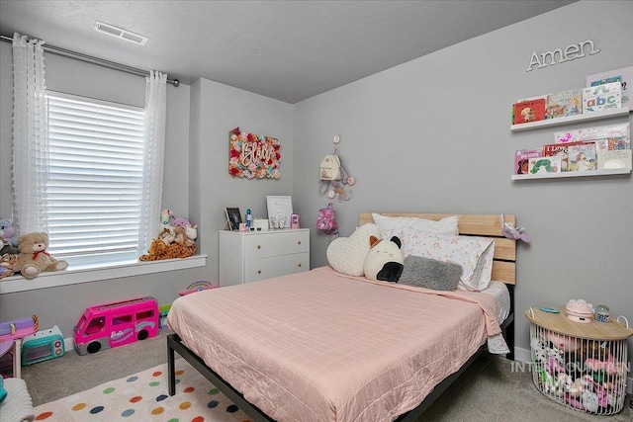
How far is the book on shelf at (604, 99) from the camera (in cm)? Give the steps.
Endpoints: (582, 100), (622, 95)
Physical size ≈ 25.1 cm
Apparent size = sqrt((622 - 582)^2 + (100 - 95)^2) = 40 px
Focal length ≈ 320 px
Depth = focal length * physical size / apparent size = 320 * 25.1 / 40 = 200.8 cm
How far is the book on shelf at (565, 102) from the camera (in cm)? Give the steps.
Endpoints: (545, 106), (582, 101)
Physical size ≈ 24.5 cm
Apparent size = sqrt((582 - 545)^2 + (106 - 101)^2) = 37 px
Depth = focal length * physical size / apparent size = 320 * 24.5 / 37 = 211.9 cm
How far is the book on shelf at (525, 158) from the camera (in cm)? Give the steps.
Endpoints: (514, 156), (542, 156)
Physical size ≈ 20.0 cm
Apparent size = 542 - 514 = 28 px
Depth = focal length * physical size / apparent size = 320 * 20.0 / 28 = 228.6 cm
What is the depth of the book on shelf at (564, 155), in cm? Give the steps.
Endpoints: (547, 144), (581, 144)
Physical size ≈ 23.5 cm
Apparent size = 581 - 547 = 34 px
Depth = focal length * physical size / apparent size = 320 * 23.5 / 34 = 221.2 cm
